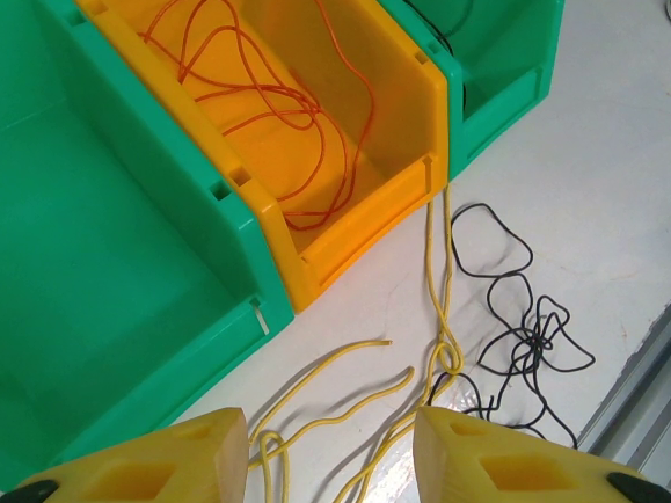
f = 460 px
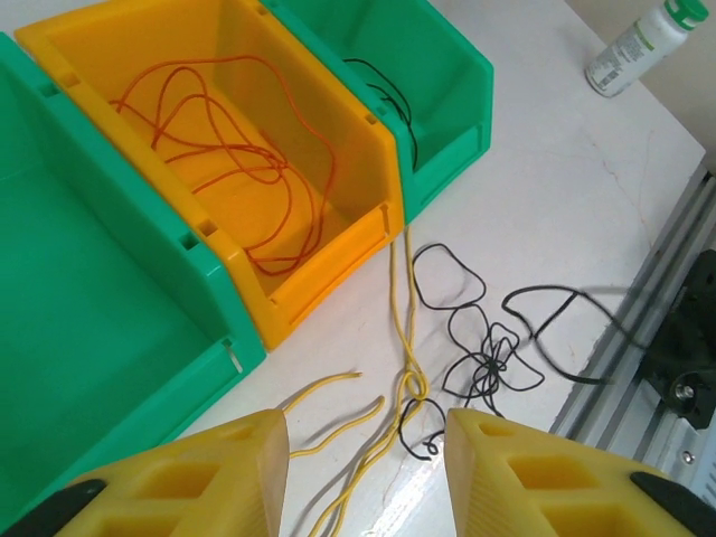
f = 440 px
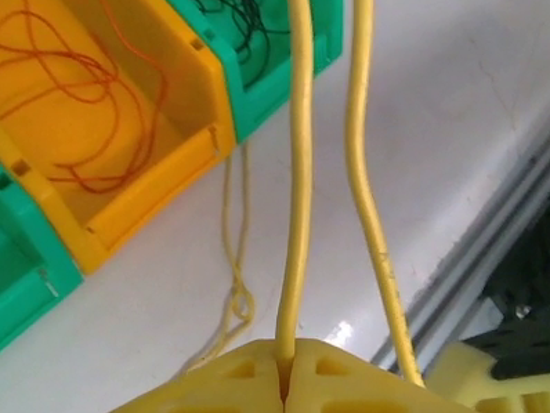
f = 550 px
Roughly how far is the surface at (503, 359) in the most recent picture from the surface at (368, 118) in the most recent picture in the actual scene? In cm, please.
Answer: 30.4 centimetres
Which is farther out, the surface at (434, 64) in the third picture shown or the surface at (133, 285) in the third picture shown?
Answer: the surface at (434, 64) in the third picture shown
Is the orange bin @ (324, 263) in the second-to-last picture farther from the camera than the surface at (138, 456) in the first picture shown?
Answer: yes
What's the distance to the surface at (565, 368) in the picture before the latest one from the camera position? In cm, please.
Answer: 33.4 centimetres
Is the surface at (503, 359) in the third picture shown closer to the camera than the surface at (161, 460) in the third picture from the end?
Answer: no
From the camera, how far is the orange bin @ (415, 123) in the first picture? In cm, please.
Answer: 24.3 centimetres
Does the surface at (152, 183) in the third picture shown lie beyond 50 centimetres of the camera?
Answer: no
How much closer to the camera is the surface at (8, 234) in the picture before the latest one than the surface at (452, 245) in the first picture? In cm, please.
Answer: 6.9 centimetres
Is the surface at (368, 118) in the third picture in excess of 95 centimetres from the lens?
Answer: no
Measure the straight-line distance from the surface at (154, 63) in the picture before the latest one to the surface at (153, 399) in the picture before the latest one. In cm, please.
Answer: 18.7 centimetres
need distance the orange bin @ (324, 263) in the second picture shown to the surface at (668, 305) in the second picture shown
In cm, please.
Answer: 35.5 centimetres
